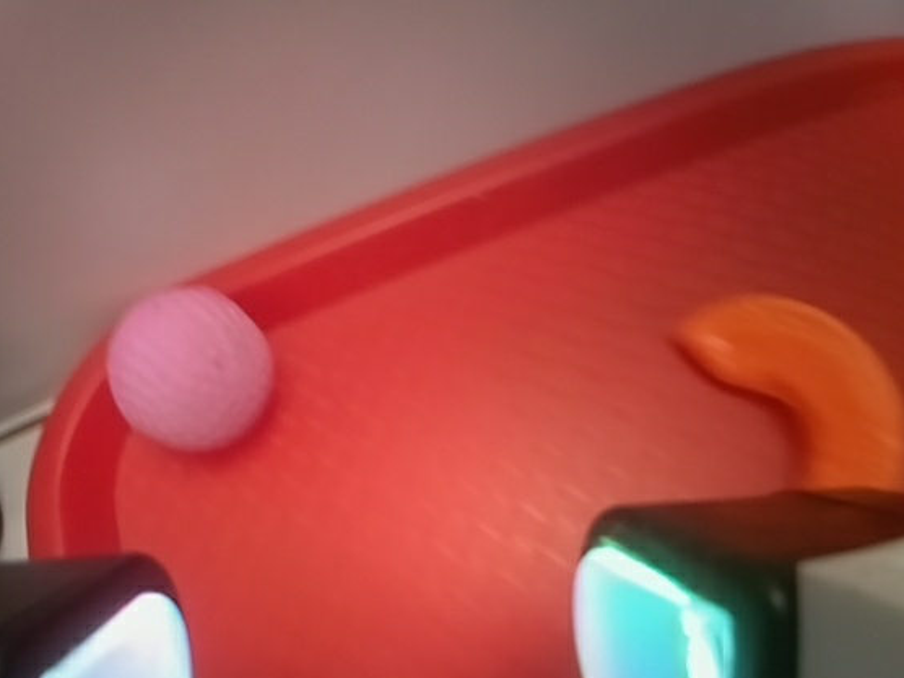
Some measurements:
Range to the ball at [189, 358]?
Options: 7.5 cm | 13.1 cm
13.1 cm
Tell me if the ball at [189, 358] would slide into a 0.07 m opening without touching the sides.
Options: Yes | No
Yes
